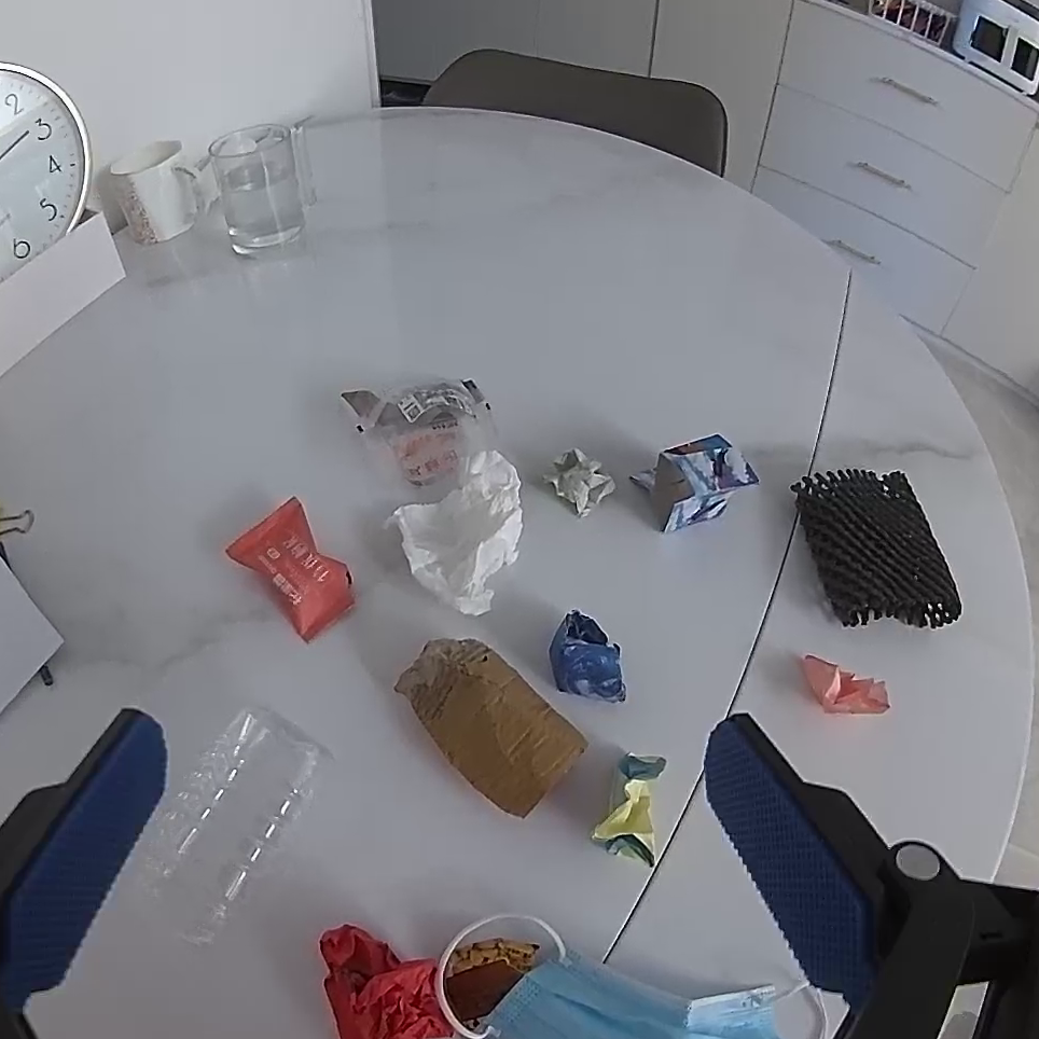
If you stood in front of the camera looking at it, would the pink scrap at (842, 686) be on your right? Answer: no
If you guide a person sharing the camera's view toward the orange wrapper at (292, 570) by clock directions, with 12 straight ahead, is it closer to 3 o'clock or 9 o'clock? Answer: 9 o'clock
Would pushing the blue wad at (583, 653) to the left, as seen from the camera, move it toward the pink scrap at (842, 686)? Answer: no
Split the photo with one vertical cut so the blue face mask at (639, 1027) and the white tissue at (463, 542) land in different parts: is the blue face mask at (639, 1027) in the right or left part? Answer: right
If the image were mirrored left-to-right, which side would the orange wrapper at (292, 570) be on relative to the brown packet at (486, 742), left or right? Answer: right
Which way, right or left, should the view swing so the shot moves off the blue face mask at (639, 1027) and onto the white tissue at (463, 542)? Answer: left
